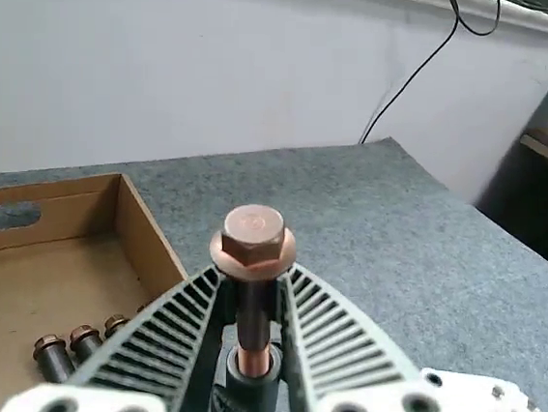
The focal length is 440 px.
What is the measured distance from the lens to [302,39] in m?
0.554

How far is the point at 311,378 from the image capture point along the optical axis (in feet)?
0.270

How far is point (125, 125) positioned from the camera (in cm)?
49.0

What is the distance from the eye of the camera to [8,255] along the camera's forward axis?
0.363 m

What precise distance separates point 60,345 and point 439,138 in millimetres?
806

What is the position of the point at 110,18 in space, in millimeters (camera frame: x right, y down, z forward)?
(-157, -179, 416)

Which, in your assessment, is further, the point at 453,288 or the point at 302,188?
the point at 302,188

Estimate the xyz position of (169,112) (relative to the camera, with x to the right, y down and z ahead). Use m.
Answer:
(-0.124, -0.111, 0.514)

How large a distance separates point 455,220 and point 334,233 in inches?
8.48

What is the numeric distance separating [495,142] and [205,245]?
0.884 meters

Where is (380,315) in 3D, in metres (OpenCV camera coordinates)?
(0.103, 0.107, 0.428)

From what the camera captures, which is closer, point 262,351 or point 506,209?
point 262,351

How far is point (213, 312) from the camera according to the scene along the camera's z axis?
106mm

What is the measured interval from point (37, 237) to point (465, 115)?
82.3cm

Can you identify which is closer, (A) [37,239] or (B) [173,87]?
(A) [37,239]

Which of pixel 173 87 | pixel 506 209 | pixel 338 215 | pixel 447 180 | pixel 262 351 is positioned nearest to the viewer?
pixel 262 351

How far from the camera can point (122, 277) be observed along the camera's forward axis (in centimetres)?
37.9

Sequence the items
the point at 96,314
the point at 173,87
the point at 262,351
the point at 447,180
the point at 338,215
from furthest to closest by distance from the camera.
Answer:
the point at 447,180 > the point at 338,215 > the point at 173,87 > the point at 96,314 > the point at 262,351

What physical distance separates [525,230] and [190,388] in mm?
1505

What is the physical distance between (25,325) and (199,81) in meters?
0.317

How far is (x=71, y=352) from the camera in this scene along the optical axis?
1.017 feet

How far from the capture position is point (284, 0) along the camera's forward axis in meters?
0.507

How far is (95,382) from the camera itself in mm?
82
